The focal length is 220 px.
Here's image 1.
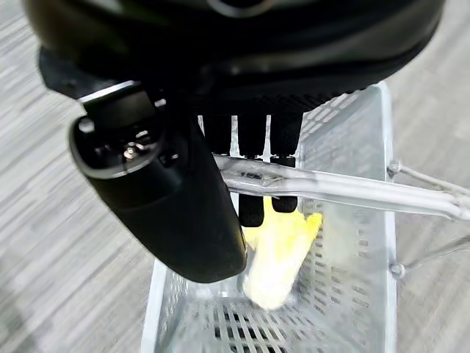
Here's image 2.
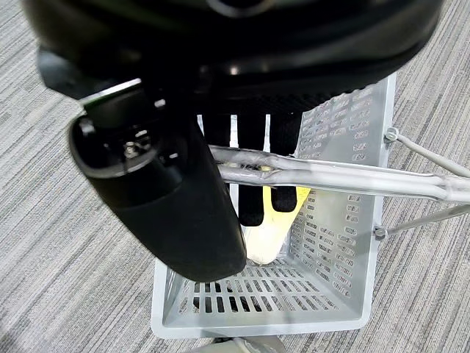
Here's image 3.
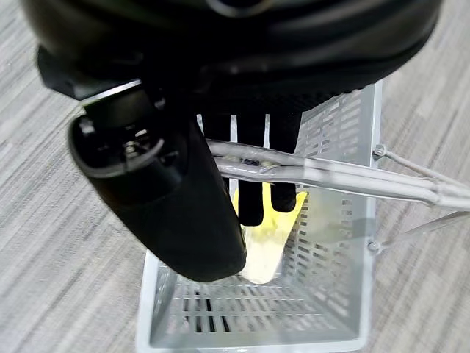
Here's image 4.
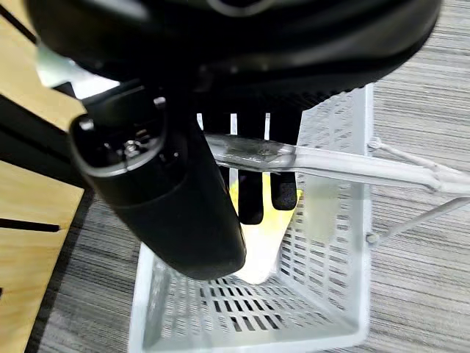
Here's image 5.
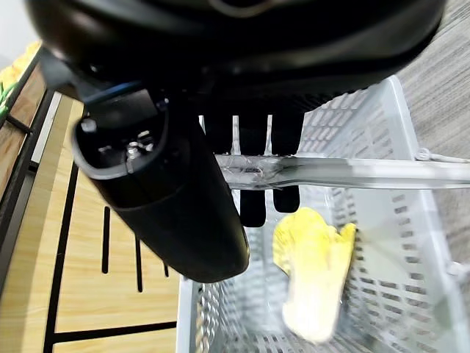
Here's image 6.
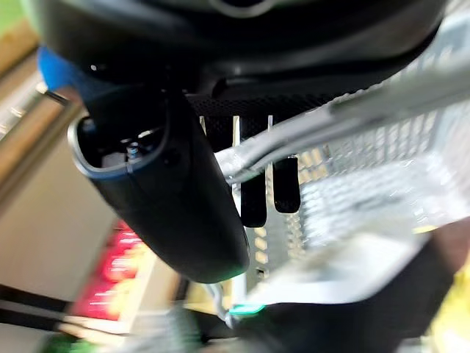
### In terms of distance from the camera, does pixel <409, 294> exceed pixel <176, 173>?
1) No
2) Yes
2) Yes

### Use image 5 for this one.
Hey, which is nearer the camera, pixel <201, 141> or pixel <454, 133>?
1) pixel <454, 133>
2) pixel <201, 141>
2) pixel <201, 141>

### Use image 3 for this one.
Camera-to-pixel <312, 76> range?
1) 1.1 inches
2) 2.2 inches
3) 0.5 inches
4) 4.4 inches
2) 2.2 inches

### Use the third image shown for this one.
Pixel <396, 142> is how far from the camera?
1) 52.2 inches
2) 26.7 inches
2) 26.7 inches

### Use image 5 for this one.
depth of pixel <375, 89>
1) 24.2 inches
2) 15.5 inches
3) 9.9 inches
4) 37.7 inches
3) 9.9 inches

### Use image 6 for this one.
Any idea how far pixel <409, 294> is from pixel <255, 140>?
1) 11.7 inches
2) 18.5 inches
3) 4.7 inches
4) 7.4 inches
4) 7.4 inches

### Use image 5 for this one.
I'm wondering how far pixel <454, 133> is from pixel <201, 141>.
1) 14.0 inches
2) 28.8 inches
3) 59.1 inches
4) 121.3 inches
2) 28.8 inches

